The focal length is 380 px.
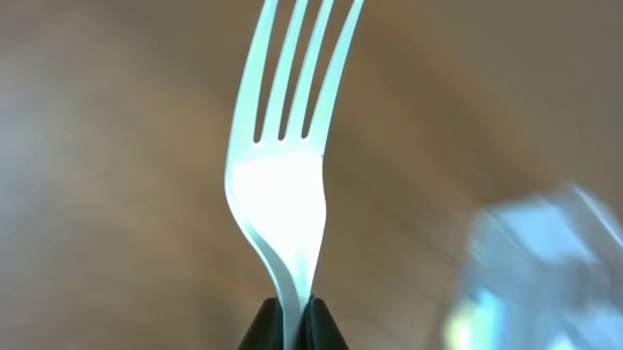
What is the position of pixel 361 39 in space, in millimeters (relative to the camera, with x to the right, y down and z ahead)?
(39, -106, 297)

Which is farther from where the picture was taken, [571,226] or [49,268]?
[571,226]

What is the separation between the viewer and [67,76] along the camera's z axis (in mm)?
186

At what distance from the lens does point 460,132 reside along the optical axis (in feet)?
1.14

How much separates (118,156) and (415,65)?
0.25 m

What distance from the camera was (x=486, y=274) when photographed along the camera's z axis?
0.34 m

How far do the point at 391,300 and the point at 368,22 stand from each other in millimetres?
217

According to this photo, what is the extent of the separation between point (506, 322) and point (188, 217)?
0.31 m

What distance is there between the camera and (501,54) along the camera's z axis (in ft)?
1.31

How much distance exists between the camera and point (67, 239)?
17.6cm

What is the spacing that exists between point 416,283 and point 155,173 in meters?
0.21

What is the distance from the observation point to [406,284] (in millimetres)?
289

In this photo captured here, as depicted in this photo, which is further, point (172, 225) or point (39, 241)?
point (172, 225)

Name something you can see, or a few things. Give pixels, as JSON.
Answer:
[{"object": "white plastic fork", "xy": [290, 172]}, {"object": "blurred clear container", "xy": [551, 287]}]

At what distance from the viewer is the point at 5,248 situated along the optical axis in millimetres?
163

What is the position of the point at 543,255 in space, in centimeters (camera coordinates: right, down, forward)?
(24.1, 8.4, 39.4)

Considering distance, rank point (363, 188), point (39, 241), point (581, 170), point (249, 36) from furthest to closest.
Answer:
1. point (581, 170)
2. point (363, 188)
3. point (249, 36)
4. point (39, 241)

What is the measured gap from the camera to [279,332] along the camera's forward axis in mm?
74
